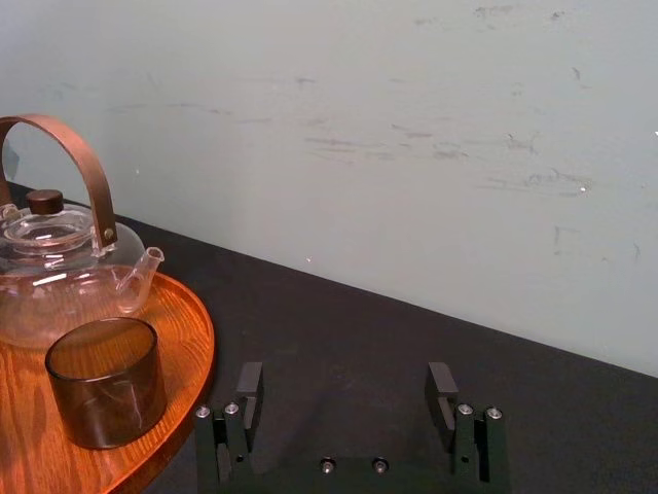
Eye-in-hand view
Quick one: depth of the point at x=505, y=224? A rough figure will do.
From the look of it, the point at x=505, y=224 is 388 millimeters from the camera.
is the point at x=119, y=424 behind the point at x=609, y=87 depth-wise
(yes/no)
No.
How far does the point at x=437, y=76 lie from the point of view of this shot? A rough figure will do.
Looking through the camera, the point at x=437, y=76 is about 371 millimeters away.
